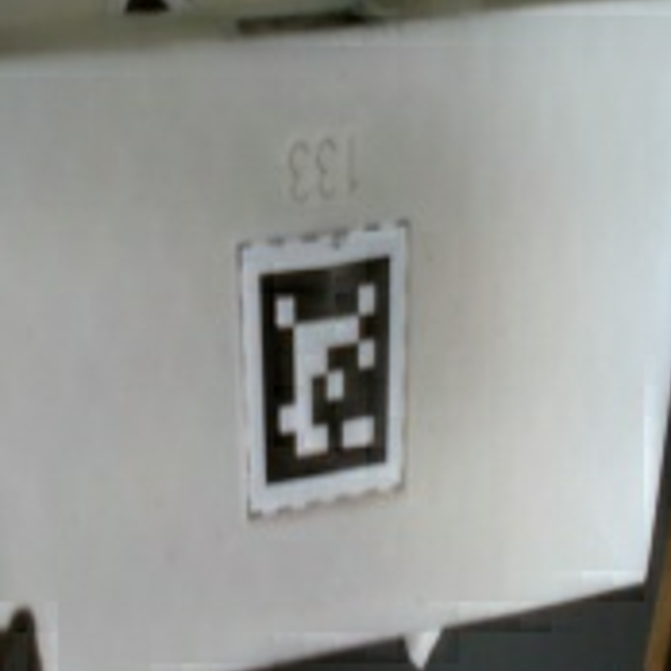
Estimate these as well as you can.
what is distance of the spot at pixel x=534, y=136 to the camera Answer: 91 mm
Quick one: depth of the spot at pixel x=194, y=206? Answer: 82 mm
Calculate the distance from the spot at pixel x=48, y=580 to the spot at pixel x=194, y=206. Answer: 38 mm
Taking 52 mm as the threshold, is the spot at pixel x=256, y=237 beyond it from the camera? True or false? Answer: true
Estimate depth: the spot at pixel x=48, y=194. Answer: 77 mm
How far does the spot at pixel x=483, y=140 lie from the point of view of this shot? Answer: 90 mm
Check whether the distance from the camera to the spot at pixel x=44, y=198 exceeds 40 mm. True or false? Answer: true
